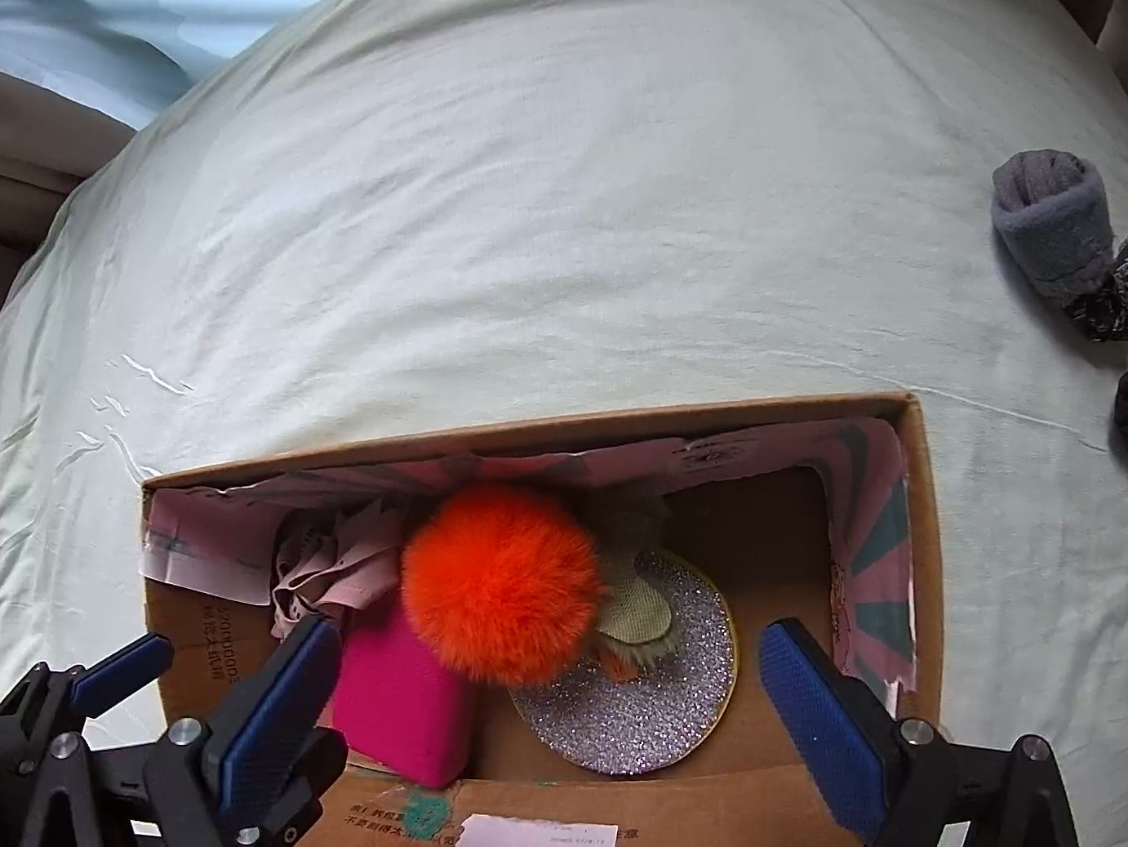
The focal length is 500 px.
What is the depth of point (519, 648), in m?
0.150
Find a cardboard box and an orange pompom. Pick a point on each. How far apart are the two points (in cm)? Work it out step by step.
Cardboard box: at (729, 840), depth ≈ 14.0 cm
Orange pompom: at (502, 586), depth ≈ 14.9 cm
Difference across the image ≈ 12.7 cm
Depth difference = 14.9 - 14.0 = 0.9 cm
Distance = √(difference across the image² + depth difference²) = √(12.7² + 0.9²) = 12.7 cm
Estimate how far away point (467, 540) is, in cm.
15.7
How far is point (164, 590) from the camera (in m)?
0.186
